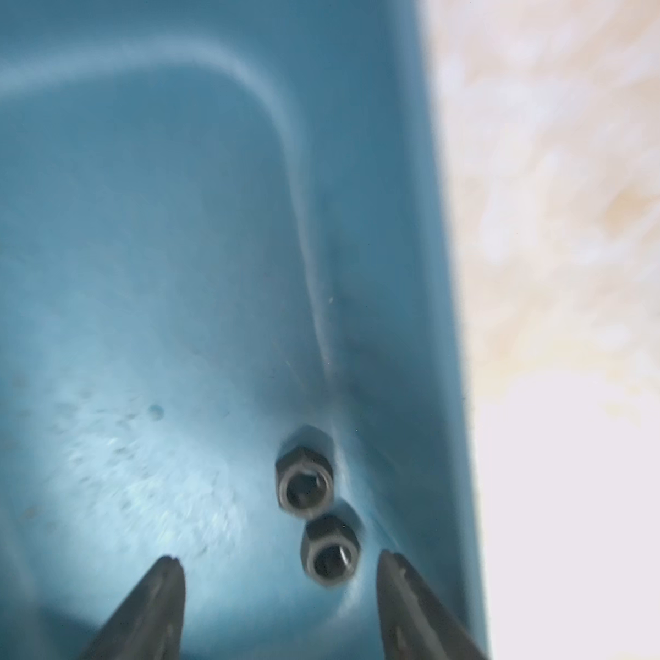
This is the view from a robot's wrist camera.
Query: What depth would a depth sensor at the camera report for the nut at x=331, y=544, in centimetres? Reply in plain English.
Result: Roughly 14.4 cm.
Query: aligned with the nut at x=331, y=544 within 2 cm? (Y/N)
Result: N
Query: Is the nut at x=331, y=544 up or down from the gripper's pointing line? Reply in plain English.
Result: It's down.
